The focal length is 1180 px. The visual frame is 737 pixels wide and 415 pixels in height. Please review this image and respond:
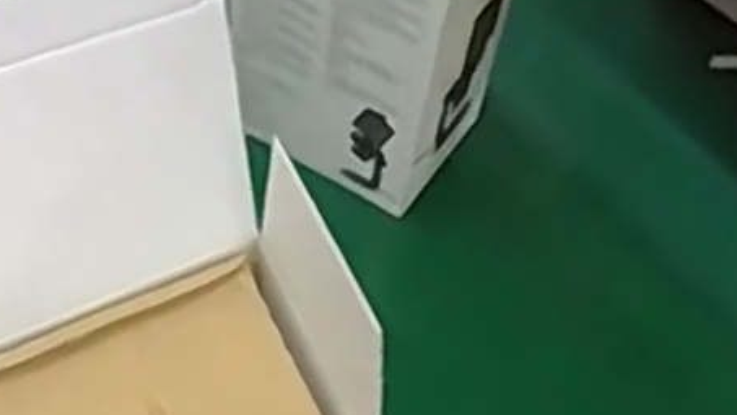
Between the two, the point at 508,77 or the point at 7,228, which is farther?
the point at 508,77

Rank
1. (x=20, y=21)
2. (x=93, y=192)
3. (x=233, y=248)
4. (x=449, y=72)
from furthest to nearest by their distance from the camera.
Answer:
(x=449, y=72), (x=233, y=248), (x=93, y=192), (x=20, y=21)

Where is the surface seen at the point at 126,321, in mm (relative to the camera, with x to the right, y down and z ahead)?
(-98, 46, 475)

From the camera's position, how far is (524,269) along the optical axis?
1363 mm

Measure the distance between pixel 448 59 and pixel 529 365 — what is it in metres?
0.716

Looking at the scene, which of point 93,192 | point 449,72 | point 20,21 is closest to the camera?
point 20,21

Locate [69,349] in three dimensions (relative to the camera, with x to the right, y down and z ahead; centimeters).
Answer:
(-11.9, 5.7, 46.5)

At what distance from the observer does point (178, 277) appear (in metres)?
0.485

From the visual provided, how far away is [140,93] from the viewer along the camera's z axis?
439 millimetres

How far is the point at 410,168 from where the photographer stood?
2.592 feet

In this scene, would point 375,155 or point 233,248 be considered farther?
point 375,155

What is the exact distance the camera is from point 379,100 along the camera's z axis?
0.751m

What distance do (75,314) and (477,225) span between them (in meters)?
0.928

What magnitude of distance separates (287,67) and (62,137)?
36.1 cm

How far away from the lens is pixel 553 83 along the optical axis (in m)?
1.278

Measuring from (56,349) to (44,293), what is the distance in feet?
0.079

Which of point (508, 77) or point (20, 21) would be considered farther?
point (508, 77)

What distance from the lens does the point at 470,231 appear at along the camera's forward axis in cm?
136.2

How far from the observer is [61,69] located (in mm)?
416

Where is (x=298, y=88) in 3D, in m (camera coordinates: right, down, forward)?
(-0.047, -0.079, 0.789)

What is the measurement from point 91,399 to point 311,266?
103 millimetres

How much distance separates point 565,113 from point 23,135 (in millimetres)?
937

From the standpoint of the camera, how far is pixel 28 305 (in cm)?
45.4
